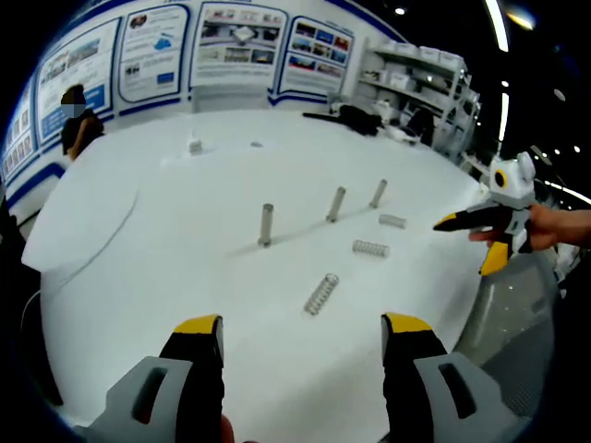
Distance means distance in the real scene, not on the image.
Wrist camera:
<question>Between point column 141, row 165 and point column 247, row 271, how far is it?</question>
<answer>Close to 39.1 centimetres.</answer>
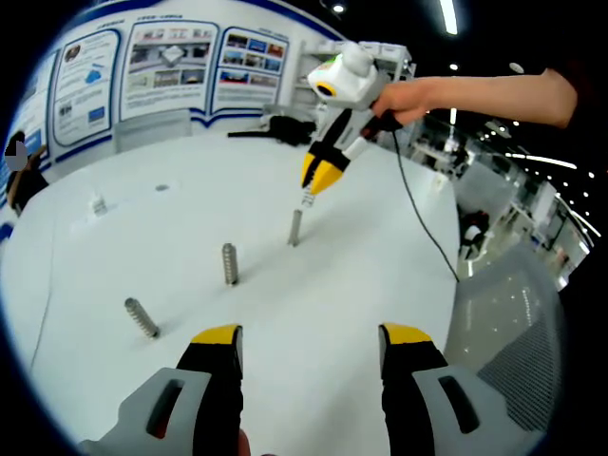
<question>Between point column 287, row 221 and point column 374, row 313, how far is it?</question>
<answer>Close to 21.2 centimetres.</answer>
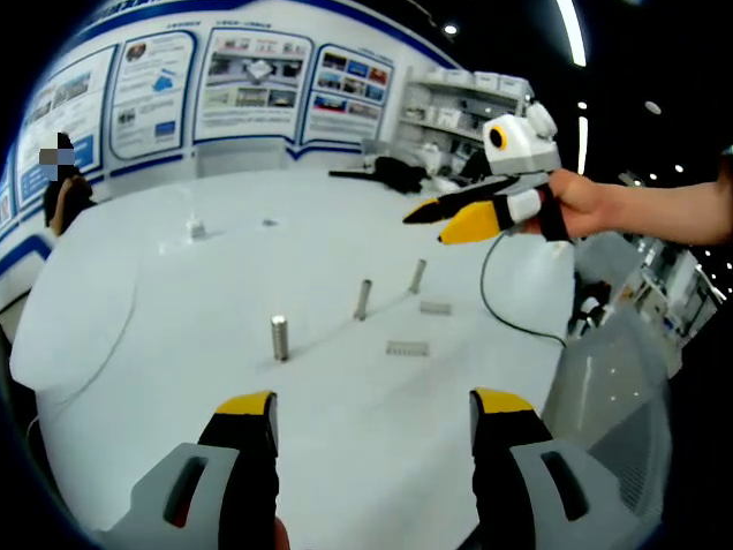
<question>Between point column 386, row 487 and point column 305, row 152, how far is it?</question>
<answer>Close to 248.4 centimetres.</answer>
